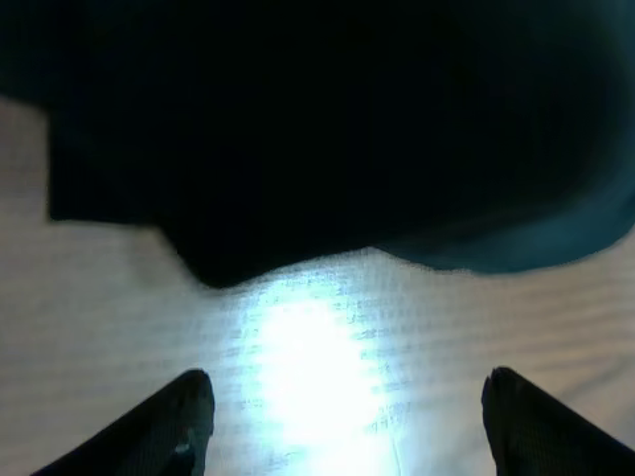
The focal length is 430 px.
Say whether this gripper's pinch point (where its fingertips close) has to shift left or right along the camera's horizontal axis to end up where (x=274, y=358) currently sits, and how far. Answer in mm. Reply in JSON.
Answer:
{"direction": "left", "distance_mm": 21}

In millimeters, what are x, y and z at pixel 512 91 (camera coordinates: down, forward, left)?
(-48, 135, -64)

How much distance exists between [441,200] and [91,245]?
0.109 m

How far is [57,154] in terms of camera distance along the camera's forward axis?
0.120 m

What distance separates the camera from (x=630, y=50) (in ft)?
0.453

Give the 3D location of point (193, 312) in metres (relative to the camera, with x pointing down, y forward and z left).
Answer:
(0.024, 0.140, 0.039)

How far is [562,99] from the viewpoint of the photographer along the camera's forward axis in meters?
0.139

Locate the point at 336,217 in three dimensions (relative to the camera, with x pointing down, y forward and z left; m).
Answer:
(-0.007, 0.138, -0.006)

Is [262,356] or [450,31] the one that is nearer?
[450,31]

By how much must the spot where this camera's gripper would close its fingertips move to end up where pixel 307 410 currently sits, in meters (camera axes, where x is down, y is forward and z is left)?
(0.031, 0.065, 0.010)

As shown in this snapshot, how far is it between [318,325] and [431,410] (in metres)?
0.065

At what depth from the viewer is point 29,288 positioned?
0.130 metres

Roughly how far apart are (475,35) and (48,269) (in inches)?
5.67

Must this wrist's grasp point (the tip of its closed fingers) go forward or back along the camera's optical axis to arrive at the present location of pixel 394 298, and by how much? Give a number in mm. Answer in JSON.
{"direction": "forward", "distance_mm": 57}

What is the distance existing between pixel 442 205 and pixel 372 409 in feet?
0.273

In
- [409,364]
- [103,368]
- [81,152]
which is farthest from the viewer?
[409,364]

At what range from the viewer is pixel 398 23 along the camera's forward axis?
12.3 centimetres

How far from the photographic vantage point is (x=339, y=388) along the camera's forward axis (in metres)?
0.160

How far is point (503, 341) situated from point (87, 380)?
5.89 inches

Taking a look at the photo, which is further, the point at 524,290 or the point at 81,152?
the point at 524,290

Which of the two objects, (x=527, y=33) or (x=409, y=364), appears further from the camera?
(x=409, y=364)

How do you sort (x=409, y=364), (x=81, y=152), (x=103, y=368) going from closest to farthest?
(x=81, y=152)
(x=103, y=368)
(x=409, y=364)

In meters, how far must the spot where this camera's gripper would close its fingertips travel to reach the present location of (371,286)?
0.058

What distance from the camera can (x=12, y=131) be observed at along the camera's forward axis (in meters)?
0.116

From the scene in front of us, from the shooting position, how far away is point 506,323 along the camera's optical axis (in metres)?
0.164

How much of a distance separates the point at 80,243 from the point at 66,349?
3.5cm

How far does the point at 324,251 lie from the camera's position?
14.1 cm
